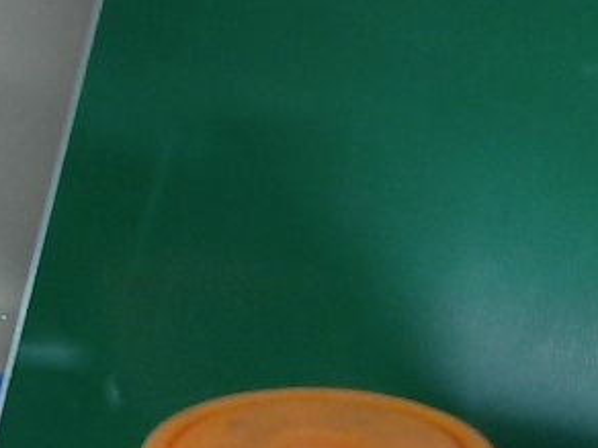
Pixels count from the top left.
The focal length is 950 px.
Prompt: What's the depth to point [269, 154]?
Response: 16.9 centimeters.

Prompt: Give me the depth of point [330, 334].
Response: 17.5 centimeters.

Prompt: Tell me how far into the scene point [148, 21] sits, measured from the camera.
Response: 16.5 centimeters.

